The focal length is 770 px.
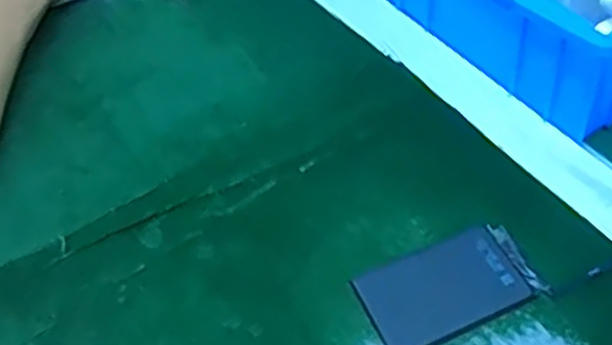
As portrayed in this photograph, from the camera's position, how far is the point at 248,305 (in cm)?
38.4

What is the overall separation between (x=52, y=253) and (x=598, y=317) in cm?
27.2

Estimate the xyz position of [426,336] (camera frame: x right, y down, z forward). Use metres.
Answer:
(0.057, 0.076, 0.366)

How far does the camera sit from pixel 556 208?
1.322ft

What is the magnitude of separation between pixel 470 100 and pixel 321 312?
0.171 m

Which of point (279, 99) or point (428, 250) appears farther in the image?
point (279, 99)

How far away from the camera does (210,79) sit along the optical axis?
49.4 centimetres

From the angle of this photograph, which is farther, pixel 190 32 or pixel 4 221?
pixel 190 32

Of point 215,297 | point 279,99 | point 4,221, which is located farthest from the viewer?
point 279,99

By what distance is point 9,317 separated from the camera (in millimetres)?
388

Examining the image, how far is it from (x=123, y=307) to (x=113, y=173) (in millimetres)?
89

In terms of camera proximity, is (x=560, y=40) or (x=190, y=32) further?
(x=190, y=32)

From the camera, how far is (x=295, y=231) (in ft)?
1.337

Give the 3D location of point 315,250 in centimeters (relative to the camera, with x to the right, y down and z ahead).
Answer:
(0.5, 3.9, 40.0)

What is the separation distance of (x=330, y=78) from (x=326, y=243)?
5.08 inches

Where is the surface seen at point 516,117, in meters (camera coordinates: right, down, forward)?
(0.127, -0.033, 0.452)

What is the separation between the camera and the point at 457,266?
389mm

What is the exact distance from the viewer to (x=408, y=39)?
1.727 feet

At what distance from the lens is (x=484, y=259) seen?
0.388 meters

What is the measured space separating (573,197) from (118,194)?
247mm

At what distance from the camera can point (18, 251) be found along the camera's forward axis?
1.367 ft

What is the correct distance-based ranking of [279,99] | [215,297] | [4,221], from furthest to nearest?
[279,99], [4,221], [215,297]

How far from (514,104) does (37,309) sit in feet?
0.940
